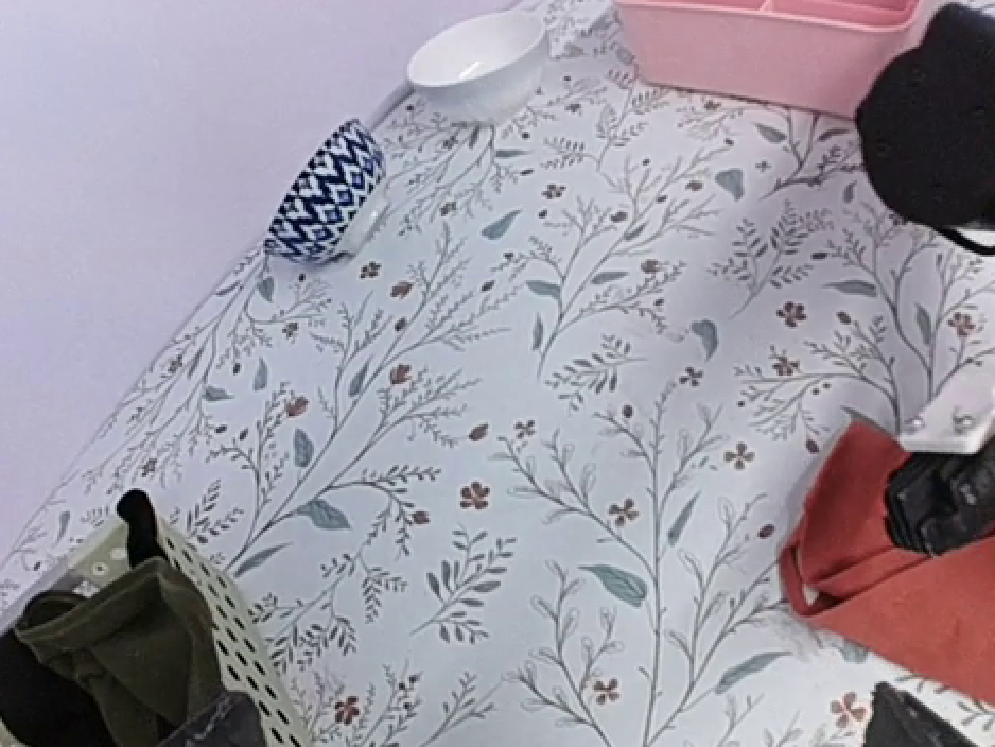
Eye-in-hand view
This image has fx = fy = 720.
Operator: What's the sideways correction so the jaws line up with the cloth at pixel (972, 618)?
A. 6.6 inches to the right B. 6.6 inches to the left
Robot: A
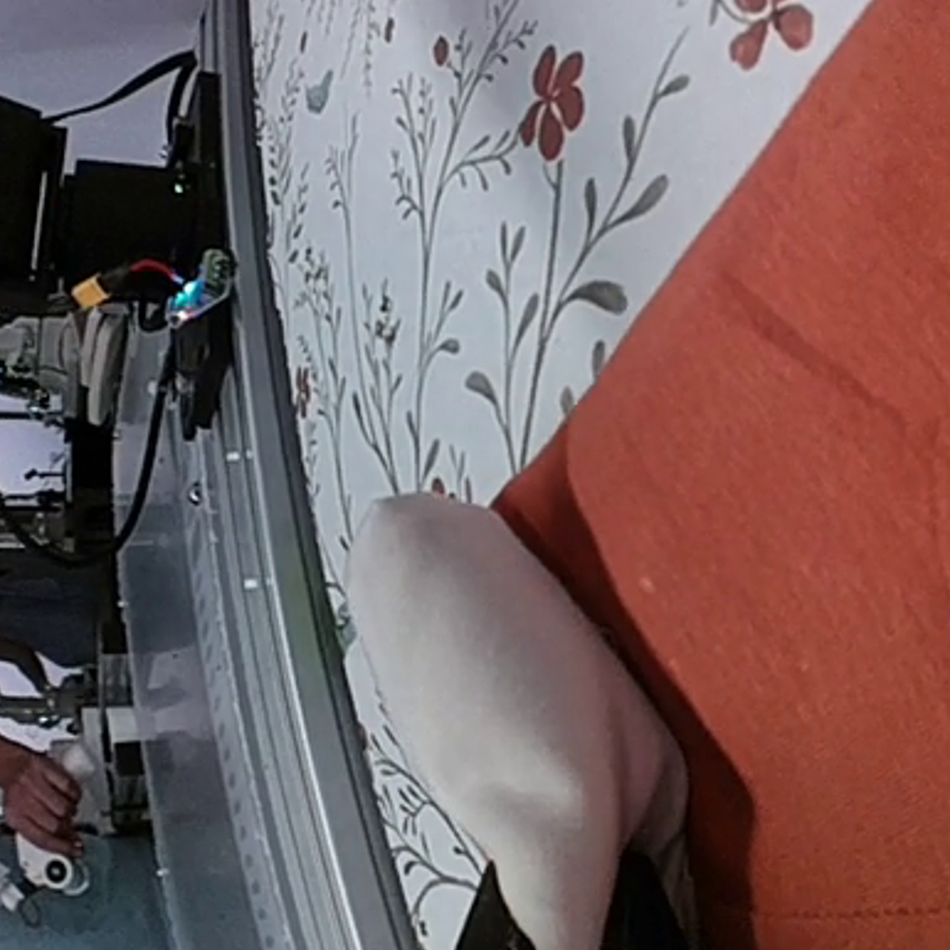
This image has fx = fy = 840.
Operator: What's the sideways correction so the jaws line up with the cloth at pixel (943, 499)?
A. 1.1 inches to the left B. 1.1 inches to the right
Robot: B
